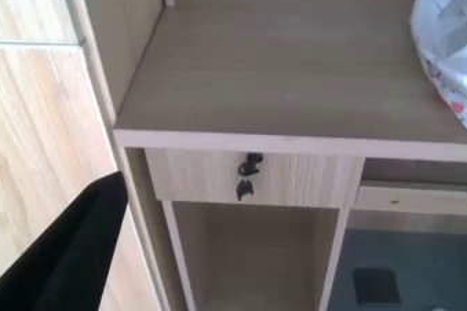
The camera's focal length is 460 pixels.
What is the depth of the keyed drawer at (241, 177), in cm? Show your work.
Actual size: about 27.2 cm
Edge pixels: (152, 174), (357, 183)
Size in the image = sqrt((357 - 152)^2 + (183 - 174)^2) = 205 px
Distance = focal length * actual size / size in the image = 460 * 27.2 / 205 = 61.0 cm
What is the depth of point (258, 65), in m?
0.629
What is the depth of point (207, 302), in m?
0.976
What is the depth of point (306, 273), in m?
1.020
